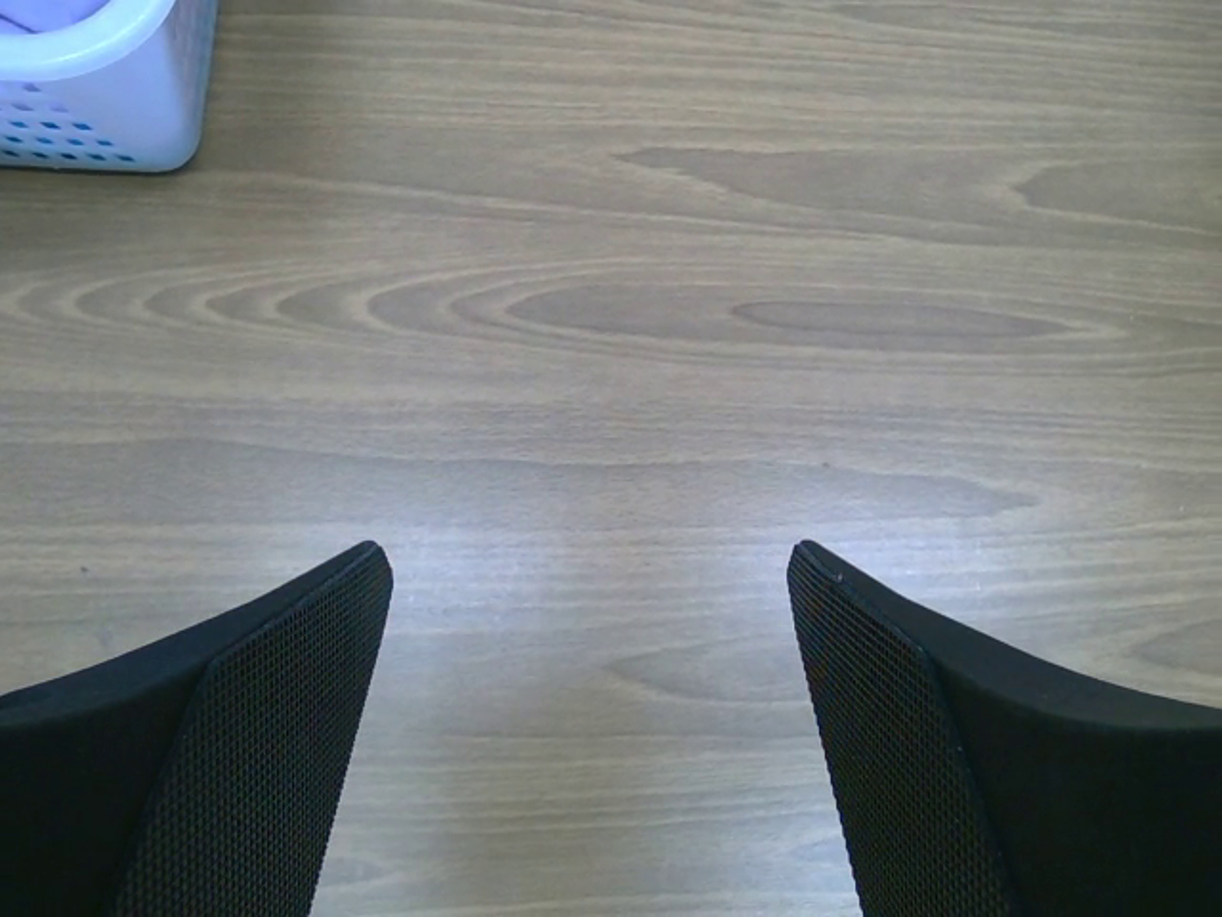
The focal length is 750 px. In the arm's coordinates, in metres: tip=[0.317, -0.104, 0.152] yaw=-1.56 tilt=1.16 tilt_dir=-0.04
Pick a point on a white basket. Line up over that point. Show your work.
White basket: at (100, 94)
Going straight down, the gripper lands at: (560, 611)
Gap right in the picture ≈ -0.153 m
Gap up in the picture ≈ 0.159 m
Picture right, in the arm's axes = (cos(yaw), sin(yaw)) = (cos(-1.56), sin(-1.56)) = (0.011, -1.000)
Picture up, in the arm's axes = (-sin(yaw), cos(yaw)) = (1.000, 0.011)
Move = gap right * picture right + gap up * picture up = -0.153 * (0.011, -1.000) + 0.159 * (1.000, 0.011) = (0.157, 0.155) m
Target = tip + move = (0.317, -0.104) + (0.157, 0.155) = (0.474, 0.051) m
Length of the move = sqrt(0.157^2 + 0.155^2) = 0.221 m
Lined up to begin with (within 0.02 m)? 0.221 >= 0.02, so no
